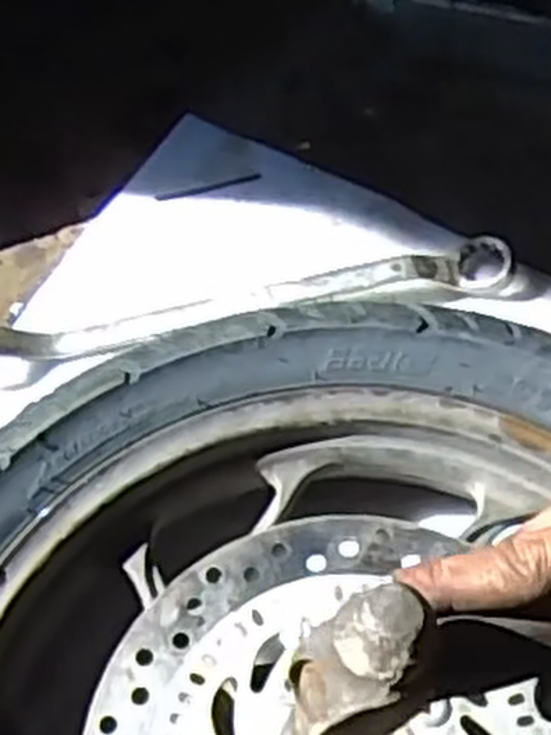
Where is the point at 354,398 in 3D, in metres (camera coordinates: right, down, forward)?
(0.040, 0.016, 0.527)

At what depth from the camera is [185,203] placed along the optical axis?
70.7 centimetres

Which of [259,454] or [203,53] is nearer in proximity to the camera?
[259,454]

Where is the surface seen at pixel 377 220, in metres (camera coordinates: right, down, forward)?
(0.067, -0.096, 0.692)

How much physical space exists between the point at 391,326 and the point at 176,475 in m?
0.133

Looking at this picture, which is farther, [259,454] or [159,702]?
[259,454]

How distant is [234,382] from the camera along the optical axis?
0.533 metres

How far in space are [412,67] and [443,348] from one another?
0.318 metres

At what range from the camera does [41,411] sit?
524 millimetres

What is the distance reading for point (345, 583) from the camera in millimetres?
451

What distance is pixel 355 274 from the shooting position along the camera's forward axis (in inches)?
25.65

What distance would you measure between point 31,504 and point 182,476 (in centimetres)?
7.5

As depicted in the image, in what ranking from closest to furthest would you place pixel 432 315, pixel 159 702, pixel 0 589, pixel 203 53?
pixel 159 702, pixel 0 589, pixel 432 315, pixel 203 53

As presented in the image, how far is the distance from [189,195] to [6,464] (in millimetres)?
268

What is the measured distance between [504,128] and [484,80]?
0.039 metres

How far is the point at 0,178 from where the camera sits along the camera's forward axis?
2.451 feet

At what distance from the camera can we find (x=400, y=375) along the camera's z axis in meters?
0.529

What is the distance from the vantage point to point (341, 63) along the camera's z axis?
78.2 cm

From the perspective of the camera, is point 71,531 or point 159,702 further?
point 71,531

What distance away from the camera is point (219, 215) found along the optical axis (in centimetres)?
70.2

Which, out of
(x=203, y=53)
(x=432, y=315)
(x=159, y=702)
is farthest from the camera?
(x=203, y=53)

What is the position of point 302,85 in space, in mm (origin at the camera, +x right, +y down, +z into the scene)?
(20, -208, 781)

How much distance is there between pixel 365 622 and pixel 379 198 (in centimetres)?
47.3
